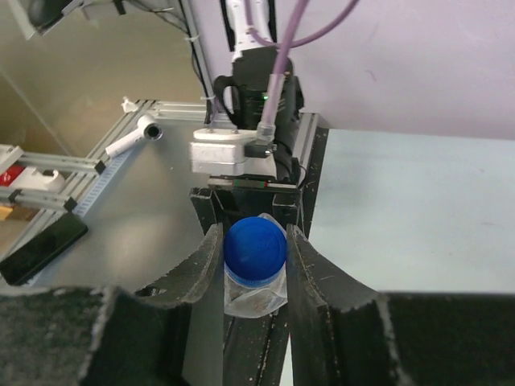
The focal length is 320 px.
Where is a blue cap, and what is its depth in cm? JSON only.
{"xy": [254, 244], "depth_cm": 14.0}
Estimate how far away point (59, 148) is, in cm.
155.9
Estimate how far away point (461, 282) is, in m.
0.504
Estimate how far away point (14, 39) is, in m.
1.178
